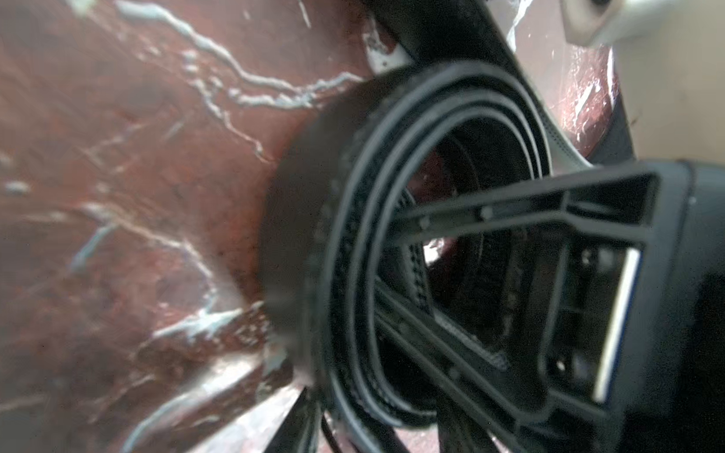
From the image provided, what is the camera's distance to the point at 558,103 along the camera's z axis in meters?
0.186

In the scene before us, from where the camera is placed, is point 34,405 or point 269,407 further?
point 269,407

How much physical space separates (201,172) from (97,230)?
2.3 cm

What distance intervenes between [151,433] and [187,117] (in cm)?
7.6

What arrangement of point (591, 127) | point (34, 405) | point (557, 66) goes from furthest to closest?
point (591, 127)
point (557, 66)
point (34, 405)

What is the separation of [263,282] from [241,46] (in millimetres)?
57

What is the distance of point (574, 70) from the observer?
190mm

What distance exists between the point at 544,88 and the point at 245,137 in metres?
0.178

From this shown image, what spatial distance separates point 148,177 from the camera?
6.8 cm

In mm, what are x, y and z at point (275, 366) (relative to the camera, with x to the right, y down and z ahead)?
(-28, 43, 99)

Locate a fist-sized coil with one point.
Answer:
[318, 237]

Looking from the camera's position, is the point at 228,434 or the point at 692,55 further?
the point at 228,434

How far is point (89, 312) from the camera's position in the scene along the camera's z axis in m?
0.067

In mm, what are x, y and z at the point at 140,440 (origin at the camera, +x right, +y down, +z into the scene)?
(-56, 51, 79)

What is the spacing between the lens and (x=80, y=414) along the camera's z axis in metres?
0.070

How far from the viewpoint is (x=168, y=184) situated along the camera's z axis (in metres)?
0.071

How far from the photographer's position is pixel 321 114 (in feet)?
0.286

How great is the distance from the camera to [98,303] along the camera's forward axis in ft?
0.223
